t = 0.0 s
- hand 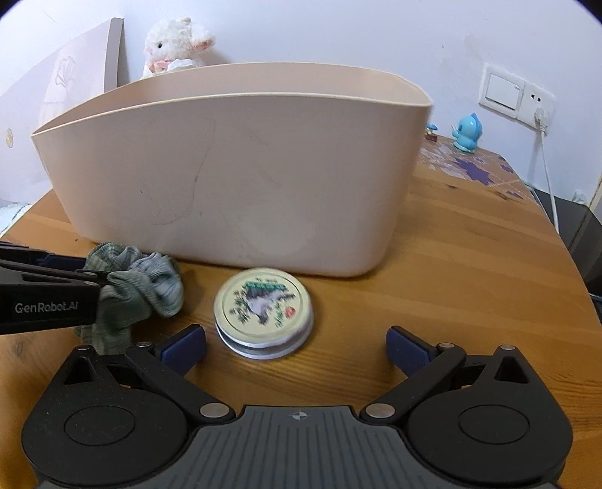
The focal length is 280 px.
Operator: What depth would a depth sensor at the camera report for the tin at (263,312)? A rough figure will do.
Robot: 6 in
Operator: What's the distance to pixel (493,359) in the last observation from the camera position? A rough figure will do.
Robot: 3 in
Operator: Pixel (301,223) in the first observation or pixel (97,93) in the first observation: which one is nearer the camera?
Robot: Pixel (301,223) in the first observation
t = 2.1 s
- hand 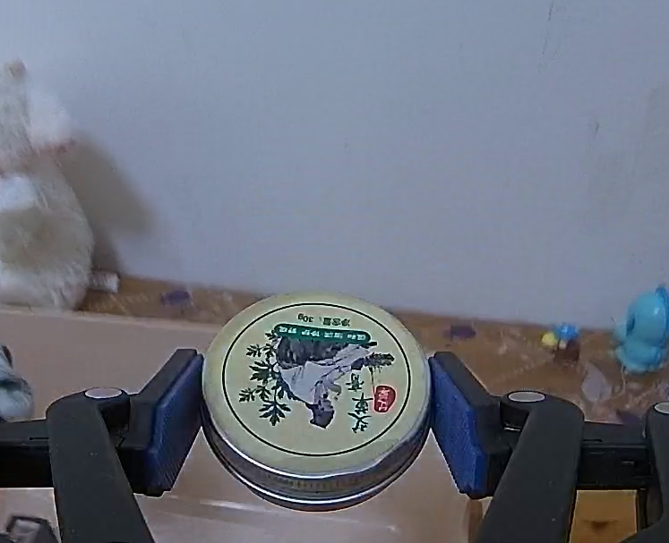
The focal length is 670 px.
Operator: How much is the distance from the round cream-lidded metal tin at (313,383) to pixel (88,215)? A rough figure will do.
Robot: 21 in
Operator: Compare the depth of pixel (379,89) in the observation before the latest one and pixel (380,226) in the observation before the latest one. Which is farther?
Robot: Pixel (379,89) in the observation before the latest one
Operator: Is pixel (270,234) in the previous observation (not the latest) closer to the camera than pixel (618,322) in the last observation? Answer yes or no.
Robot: Yes
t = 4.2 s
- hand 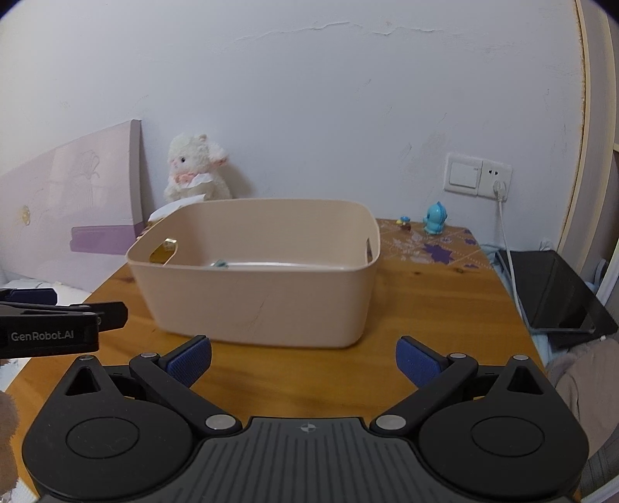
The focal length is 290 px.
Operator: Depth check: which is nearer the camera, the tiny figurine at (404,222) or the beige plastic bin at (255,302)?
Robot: The beige plastic bin
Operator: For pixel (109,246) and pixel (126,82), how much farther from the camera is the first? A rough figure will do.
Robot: 7 in
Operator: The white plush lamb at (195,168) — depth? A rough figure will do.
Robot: 23 in
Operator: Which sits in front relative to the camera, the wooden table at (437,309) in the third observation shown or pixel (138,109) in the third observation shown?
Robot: The wooden table at (437,309) in the third observation shown
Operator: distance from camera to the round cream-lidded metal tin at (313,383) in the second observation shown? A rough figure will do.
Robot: 5 in
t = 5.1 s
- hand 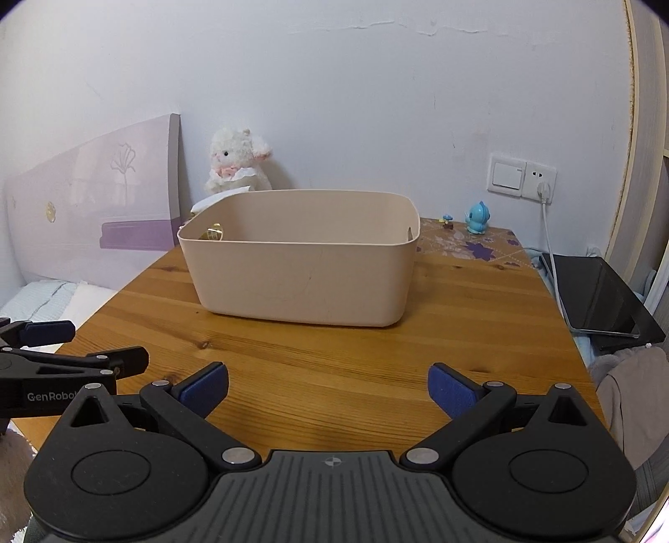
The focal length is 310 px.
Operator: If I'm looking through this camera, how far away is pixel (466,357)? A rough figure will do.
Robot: 14 in
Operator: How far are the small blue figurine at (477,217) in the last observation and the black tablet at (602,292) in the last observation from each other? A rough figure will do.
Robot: 14 in
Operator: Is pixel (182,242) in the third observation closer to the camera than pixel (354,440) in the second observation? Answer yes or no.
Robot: No
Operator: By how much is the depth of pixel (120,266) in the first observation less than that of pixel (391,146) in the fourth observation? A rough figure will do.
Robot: 19 in
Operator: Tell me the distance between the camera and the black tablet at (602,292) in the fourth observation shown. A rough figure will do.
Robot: 20 in
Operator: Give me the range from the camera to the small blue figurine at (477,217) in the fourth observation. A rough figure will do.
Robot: 25 in
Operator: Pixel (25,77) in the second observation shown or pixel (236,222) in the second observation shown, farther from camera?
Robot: Pixel (236,222) in the second observation shown
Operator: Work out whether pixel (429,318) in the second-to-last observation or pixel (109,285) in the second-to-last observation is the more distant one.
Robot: Pixel (109,285) in the second-to-last observation
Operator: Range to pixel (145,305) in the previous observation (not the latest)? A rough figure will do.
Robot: 16 in
